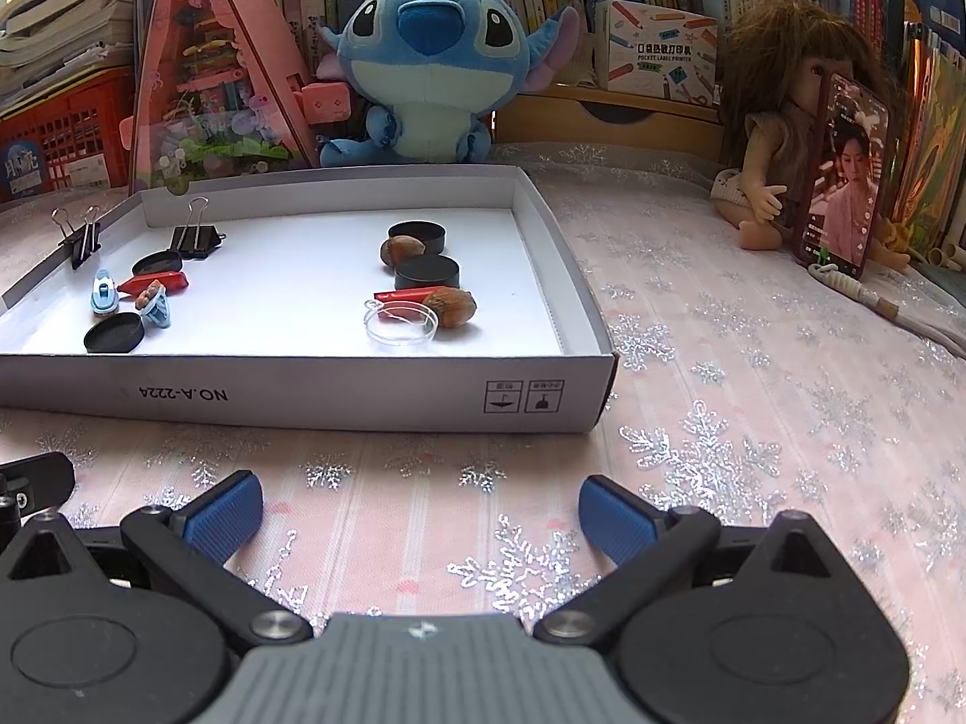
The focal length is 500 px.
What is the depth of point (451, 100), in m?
0.336
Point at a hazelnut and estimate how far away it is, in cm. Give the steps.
Position in the image: (455, 307)
Edges: (439, 288), (464, 323)
Size in the image = √((464 − 439)² + (323 − 288)²) = 43 px
Actual size ≈ 1.9 cm
Depth = focal length × actual size ÷ size in the image = 500 × 1.9 ÷ 43 = 22.1 cm
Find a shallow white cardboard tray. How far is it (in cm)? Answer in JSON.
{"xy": [283, 340], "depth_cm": 22.4}
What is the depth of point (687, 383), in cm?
19.9
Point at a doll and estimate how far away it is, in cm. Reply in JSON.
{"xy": [779, 49], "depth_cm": 27.4}
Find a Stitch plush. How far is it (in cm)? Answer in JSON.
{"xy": [436, 49], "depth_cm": 30.5}
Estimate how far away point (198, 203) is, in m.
0.352
